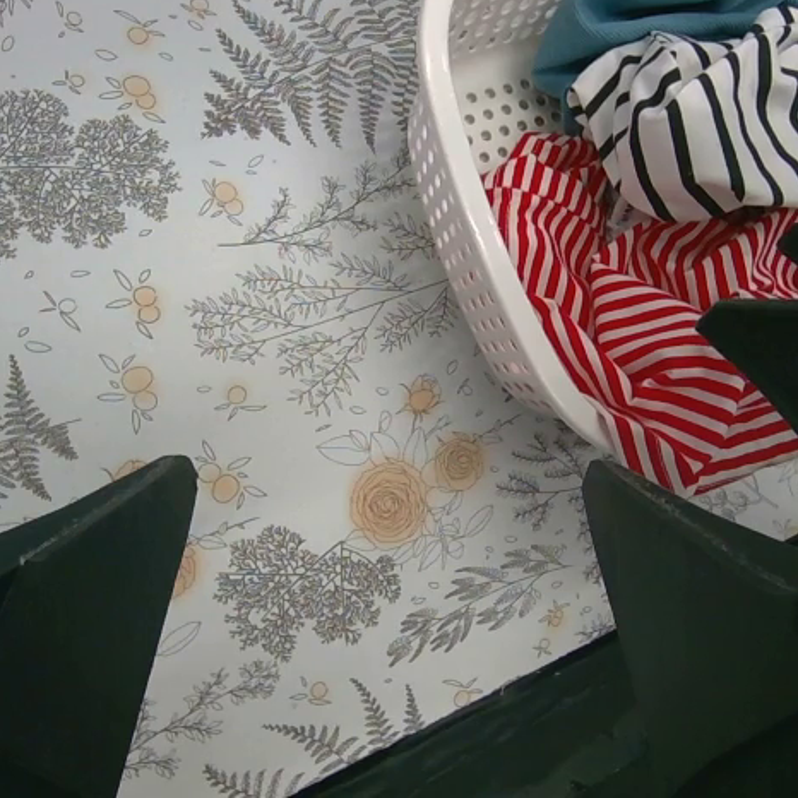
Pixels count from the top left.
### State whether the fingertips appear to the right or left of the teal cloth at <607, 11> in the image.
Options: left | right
left

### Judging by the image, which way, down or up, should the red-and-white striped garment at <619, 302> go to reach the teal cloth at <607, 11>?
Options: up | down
up

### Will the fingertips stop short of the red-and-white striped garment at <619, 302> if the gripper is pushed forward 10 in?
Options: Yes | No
No

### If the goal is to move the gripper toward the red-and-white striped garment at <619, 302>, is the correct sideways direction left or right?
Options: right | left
right

